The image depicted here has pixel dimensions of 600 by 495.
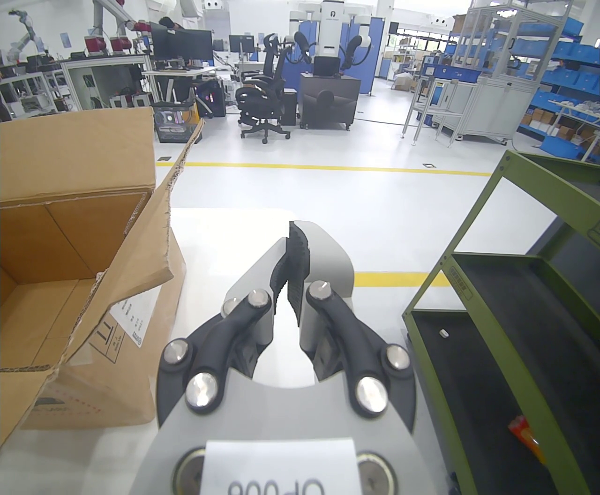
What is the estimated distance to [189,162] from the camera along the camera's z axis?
2318mm

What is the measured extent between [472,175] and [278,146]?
2195 millimetres

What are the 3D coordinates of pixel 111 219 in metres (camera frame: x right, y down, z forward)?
(-0.254, -0.034, 0.321)

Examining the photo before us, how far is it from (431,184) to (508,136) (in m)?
2.655

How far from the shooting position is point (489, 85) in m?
2.725

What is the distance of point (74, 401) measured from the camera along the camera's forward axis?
0.171 m

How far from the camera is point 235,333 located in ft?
0.249

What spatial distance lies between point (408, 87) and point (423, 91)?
248.3 cm

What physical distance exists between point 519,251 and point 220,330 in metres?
2.033

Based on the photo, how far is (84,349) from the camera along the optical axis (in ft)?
0.510

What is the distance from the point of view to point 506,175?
0.482 meters

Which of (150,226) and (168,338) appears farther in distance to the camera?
(168,338)

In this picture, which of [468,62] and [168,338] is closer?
[168,338]

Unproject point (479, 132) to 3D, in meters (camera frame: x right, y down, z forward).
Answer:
(2.925, -1.661, 3.135)

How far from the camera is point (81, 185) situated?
0.296 m

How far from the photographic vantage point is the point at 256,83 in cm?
265.1
